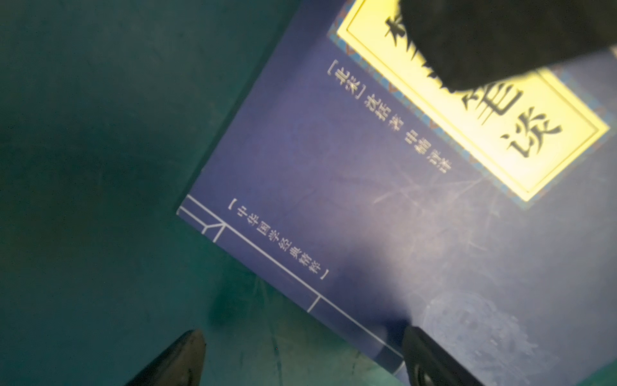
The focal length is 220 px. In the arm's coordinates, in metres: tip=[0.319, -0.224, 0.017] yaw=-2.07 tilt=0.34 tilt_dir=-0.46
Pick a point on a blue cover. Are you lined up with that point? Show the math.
Blue cover: at (390, 243)
Going straight down, the gripper lands at: (305, 315)
Gap right in the picture: about 0.036 m
Gap up in the picture: about 0.034 m
Picture right, in the arm's axes = (cos(yaw), sin(yaw)) = (cos(-2.07), sin(-2.07)) = (-0.479, -0.878)
Picture up, in the arm's axes = (-sin(yaw), cos(yaw)) = (0.878, -0.479)
Move = gap right * picture right + gap up * picture up = 0.036 * (-0.479, -0.878) + 0.034 * (0.878, -0.479) = (0.013, -0.048) m
Goal = tip + move = (0.319, -0.224) + (0.013, -0.048) = (0.332, -0.272) m
Length of the move = sqrt(0.013^2 + (-0.048)^2) = 0.050 m
Lined up (within 0.02 m)? 0.050 >= 0.02, so no
